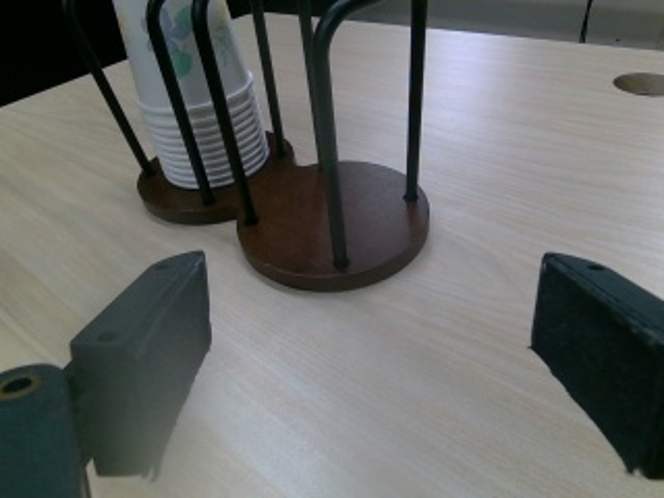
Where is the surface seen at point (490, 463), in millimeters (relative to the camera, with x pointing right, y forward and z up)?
(54, 152, -73)

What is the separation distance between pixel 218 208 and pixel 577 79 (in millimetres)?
321

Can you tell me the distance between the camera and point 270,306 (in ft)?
0.716

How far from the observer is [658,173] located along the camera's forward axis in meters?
0.268

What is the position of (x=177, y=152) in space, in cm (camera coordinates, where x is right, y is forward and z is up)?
(-9.2, 26.8, 5.8)

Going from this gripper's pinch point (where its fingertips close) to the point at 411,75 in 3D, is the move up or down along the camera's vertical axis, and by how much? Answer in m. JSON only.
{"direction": "up", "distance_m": 0.086}

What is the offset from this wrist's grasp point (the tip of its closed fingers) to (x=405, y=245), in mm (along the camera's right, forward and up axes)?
(28, 112, 8)

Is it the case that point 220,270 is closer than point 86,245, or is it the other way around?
point 220,270

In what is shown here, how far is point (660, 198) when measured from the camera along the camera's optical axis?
0.819ft

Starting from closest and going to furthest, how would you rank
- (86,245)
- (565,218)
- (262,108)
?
1. (565,218)
2. (86,245)
3. (262,108)

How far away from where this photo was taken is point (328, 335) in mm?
201

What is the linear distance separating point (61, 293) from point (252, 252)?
10.7 centimetres

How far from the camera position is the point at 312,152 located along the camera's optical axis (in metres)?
0.331

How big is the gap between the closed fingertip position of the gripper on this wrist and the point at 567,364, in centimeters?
4.8

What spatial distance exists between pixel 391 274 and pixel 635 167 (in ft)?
0.581

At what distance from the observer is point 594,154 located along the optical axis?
0.952 ft

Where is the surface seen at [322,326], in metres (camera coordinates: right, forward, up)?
(-0.004, 0.205, -0.035)

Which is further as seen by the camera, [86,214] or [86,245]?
[86,214]

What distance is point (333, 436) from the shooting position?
0.165 meters

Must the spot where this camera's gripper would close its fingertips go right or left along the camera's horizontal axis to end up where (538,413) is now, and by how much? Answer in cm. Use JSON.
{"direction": "right", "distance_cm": 6.6}

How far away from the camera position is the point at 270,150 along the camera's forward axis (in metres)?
0.314

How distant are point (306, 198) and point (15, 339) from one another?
0.164 metres

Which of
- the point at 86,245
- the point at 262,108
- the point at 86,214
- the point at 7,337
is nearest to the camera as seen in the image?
the point at 7,337

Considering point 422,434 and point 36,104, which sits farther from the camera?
point 36,104

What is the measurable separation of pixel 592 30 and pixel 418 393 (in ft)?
4.694

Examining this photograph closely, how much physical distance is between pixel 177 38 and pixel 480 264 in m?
0.194

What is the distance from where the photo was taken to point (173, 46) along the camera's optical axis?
23.4cm
